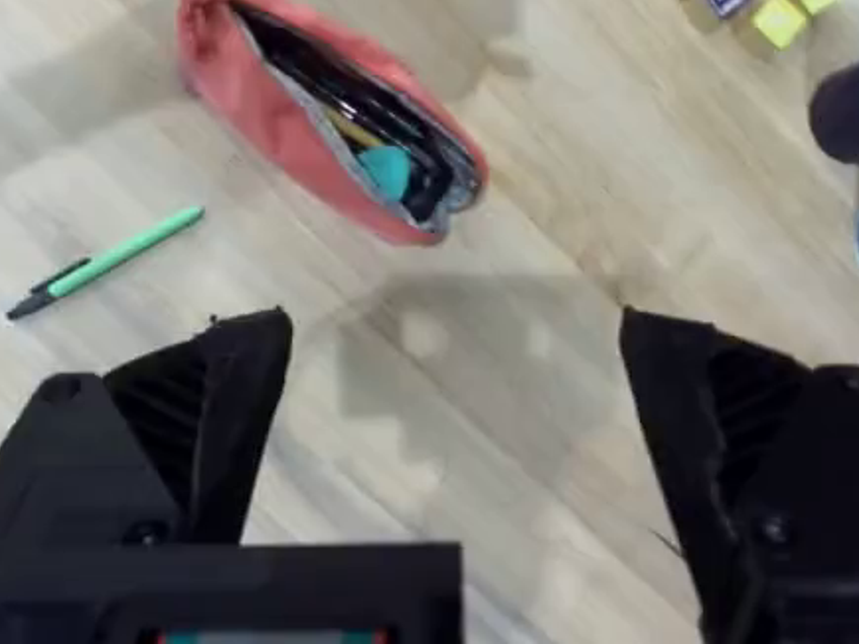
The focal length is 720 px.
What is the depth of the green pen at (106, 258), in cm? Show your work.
Real size: about 14.6 cm
Edge pixels: (6, 316), (197, 207)
Size in pixels = sqrt((197 - 6)^2 + (316 - 207)^2) = 220 px
Distance from the camera = focal length * real size / size in pixels = 720 * 14.6 / 220 = 47.8 cm
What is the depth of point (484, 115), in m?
0.524
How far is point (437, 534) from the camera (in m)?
0.529
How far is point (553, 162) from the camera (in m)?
0.531
